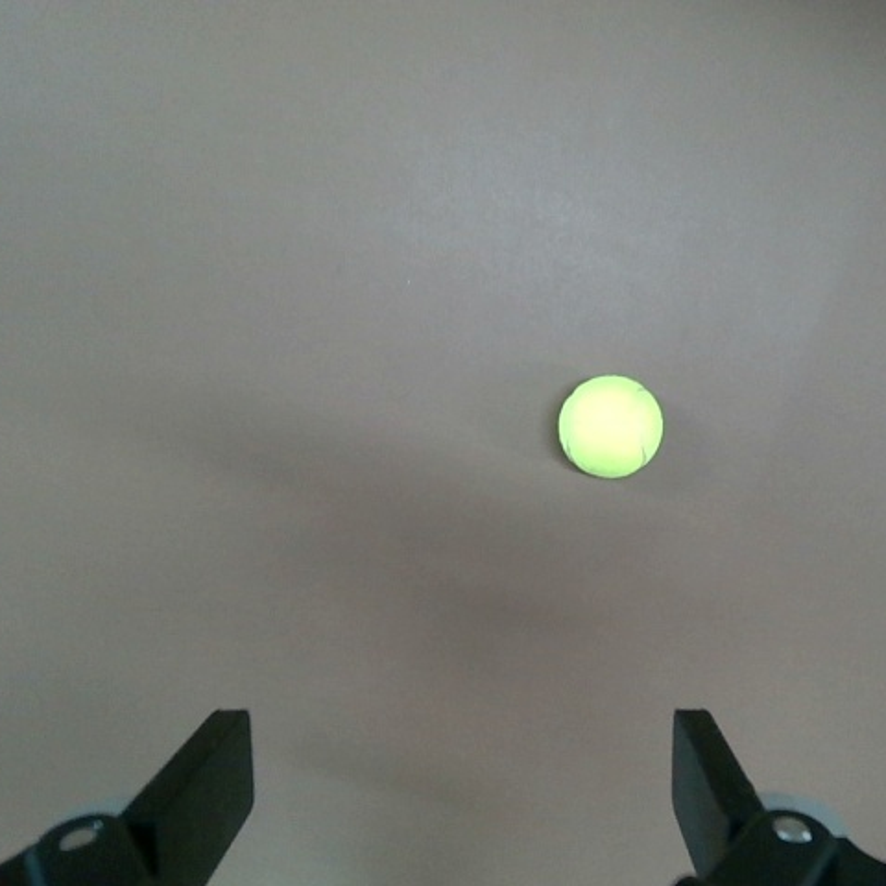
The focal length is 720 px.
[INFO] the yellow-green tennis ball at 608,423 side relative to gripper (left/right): right
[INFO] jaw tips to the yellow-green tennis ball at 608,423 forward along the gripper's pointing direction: 28.4 cm
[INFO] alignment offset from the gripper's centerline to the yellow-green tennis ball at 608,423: 7.1 cm right and 5.5 cm up
